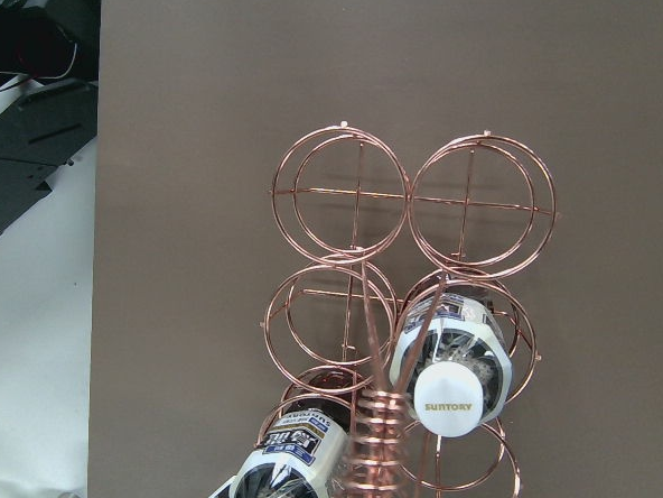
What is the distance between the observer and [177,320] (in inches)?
19.19

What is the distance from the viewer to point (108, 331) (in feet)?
1.64

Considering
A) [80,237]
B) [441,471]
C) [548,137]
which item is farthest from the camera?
[80,237]

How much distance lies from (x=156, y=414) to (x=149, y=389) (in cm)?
2.5

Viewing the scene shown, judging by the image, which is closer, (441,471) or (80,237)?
(441,471)

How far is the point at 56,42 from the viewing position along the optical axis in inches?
20.27

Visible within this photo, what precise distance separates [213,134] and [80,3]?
0.589 feet

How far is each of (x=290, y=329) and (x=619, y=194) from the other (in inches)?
11.71

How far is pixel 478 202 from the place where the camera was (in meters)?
0.44

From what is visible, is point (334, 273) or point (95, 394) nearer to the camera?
point (334, 273)

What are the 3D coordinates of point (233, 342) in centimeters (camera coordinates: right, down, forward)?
(-9.1, 8.7, 48.1)

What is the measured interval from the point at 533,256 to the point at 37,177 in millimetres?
523

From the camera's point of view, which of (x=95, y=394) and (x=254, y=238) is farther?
(x=95, y=394)

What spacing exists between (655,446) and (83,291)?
1.972 feet

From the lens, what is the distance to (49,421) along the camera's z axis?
62.8 centimetres

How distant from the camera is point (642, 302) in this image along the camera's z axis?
1.399 feet

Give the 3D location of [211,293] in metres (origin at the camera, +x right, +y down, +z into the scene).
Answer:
(-0.112, 0.041, 0.481)

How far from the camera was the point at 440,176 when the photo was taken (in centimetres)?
44.5

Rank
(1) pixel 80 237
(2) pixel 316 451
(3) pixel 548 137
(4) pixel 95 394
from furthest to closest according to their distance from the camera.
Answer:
(1) pixel 80 237, (4) pixel 95 394, (3) pixel 548 137, (2) pixel 316 451

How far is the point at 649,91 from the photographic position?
417 mm

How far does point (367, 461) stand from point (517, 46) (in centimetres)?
35.0

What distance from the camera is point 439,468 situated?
457mm

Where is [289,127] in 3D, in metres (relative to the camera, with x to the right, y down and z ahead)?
(-0.037, -0.107, 0.461)
